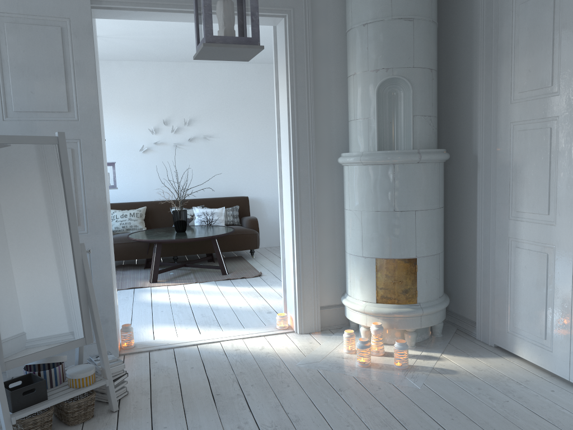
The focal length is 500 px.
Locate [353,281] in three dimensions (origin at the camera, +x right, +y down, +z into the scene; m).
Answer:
(0.48, 0.41, 3.52)

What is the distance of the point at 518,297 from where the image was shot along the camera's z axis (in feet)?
10.2

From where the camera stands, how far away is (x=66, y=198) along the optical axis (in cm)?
262

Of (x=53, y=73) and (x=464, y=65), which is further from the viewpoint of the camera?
(x=464, y=65)

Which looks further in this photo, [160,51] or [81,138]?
[160,51]

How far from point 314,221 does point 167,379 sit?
1.50m

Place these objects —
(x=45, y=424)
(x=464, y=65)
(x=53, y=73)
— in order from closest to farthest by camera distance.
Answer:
(x=45, y=424), (x=53, y=73), (x=464, y=65)

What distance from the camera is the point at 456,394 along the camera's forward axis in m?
2.71

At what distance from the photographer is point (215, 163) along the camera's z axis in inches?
294

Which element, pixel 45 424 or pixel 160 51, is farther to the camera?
pixel 160 51

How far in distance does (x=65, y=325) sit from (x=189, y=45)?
15.1ft

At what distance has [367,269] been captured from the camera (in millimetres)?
3399

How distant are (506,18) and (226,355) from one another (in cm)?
281

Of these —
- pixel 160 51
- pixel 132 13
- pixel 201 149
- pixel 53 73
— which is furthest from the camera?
pixel 201 149

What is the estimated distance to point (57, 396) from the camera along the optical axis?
97.3 inches

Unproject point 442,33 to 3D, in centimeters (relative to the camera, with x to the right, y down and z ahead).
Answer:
(119, -145, 378)

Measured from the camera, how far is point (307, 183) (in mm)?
3655

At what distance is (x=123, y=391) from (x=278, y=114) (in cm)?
225

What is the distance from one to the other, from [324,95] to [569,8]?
163 centimetres

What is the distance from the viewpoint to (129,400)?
2.78 m

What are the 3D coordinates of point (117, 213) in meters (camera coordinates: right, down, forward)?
(-2.30, -0.15, 6.77)

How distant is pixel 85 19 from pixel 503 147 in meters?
2.75

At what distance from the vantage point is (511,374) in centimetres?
294
